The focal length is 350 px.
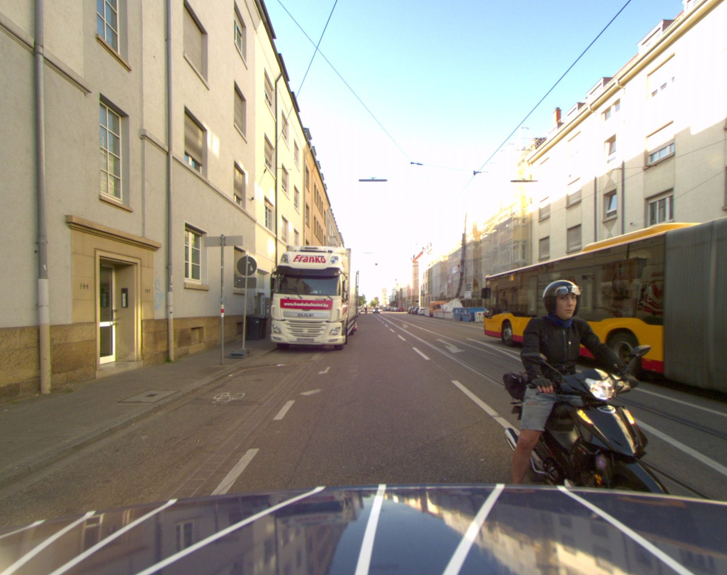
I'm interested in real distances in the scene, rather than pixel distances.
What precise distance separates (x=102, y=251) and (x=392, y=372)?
665cm

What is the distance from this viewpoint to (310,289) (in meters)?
11.8

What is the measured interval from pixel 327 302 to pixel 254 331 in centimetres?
504

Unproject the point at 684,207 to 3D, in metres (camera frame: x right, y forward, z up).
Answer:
(15.00, 15.68, 3.70)

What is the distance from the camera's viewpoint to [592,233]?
22.4 meters

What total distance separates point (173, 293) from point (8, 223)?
4.46m

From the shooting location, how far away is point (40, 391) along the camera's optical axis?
566cm

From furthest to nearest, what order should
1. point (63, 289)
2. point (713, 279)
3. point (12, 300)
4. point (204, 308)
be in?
point (204, 308), point (63, 289), point (12, 300), point (713, 279)

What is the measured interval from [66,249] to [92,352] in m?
1.96

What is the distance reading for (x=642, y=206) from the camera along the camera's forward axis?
59.7 feet

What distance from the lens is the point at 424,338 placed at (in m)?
17.2

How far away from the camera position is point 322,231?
41296 mm

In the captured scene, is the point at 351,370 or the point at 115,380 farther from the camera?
the point at 351,370

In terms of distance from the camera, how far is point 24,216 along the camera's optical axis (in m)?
5.74

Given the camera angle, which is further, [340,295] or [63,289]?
[340,295]

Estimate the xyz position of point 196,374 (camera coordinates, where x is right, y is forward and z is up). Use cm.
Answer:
(-386, 829, -204)

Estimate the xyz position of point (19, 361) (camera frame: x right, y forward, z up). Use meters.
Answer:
(-5.14, 5.50, -1.13)

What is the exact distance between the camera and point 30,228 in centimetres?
583

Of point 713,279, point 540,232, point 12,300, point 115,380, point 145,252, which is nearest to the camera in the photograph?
point 713,279

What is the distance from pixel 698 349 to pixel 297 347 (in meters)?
9.74

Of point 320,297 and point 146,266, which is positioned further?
point 320,297

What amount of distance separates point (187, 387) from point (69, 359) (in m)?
1.93

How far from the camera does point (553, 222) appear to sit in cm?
2723
